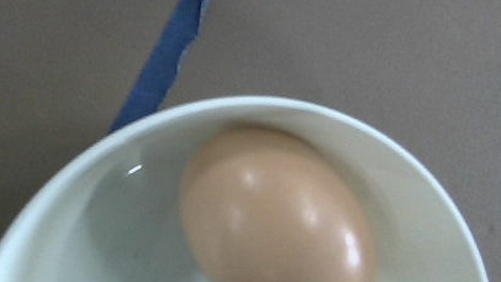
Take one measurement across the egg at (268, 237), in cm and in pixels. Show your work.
Physical span ~ 4.2 cm
Opposite edges: (211, 281), (343, 182)
Span in the image = sqrt((343 - 211)**2 + (281 - 182)**2) = 165 px
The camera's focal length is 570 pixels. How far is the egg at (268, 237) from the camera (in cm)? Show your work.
Distance = focal length * physical span / span in the image = 570 * 4.2 / 165 = 14.5 cm
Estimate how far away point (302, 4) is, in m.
0.176
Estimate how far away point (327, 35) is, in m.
0.177
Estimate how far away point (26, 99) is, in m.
0.162
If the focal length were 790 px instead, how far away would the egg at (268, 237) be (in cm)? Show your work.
Distance = focal length * physical span / span in the image = 790 * 4.2 / 165 = 20.1 cm
